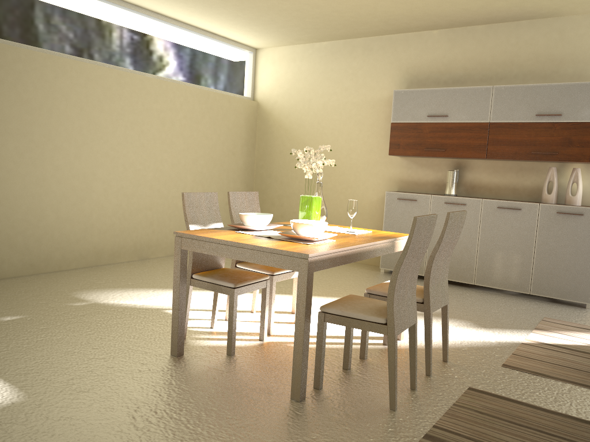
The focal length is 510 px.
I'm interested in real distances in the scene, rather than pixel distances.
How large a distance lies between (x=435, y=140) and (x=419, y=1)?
1.52 m

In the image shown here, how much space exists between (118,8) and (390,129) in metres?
3.43

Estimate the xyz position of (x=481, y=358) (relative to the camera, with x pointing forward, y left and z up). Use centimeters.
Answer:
(352, -129, -95)

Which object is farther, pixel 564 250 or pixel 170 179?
pixel 170 179

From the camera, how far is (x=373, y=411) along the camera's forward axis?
104 inches

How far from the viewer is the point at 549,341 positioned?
3972mm

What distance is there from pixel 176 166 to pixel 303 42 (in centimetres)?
253

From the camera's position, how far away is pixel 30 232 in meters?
5.08

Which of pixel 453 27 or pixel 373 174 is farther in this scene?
pixel 373 174

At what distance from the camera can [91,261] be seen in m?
5.69

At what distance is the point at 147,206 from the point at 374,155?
2966 millimetres

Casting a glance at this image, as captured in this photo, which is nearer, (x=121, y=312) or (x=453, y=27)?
(x=121, y=312)

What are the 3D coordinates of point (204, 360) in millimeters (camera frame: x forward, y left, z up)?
(3180, 561, -870)

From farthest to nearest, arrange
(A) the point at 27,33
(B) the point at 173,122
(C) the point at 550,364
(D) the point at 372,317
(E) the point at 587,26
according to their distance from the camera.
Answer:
(B) the point at 173,122
(E) the point at 587,26
(A) the point at 27,33
(C) the point at 550,364
(D) the point at 372,317

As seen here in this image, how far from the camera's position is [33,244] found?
201 inches

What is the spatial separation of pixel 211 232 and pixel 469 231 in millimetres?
3542

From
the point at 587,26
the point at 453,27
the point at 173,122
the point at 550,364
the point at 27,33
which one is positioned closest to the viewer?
the point at 550,364

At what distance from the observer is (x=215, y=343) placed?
349 cm

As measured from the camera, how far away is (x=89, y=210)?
18.3 ft

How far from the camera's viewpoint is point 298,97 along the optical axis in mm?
7350

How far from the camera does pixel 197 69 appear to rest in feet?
22.4

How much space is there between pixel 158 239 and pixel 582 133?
490cm

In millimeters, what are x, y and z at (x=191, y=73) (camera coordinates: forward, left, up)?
(6743, 1372, 1950)
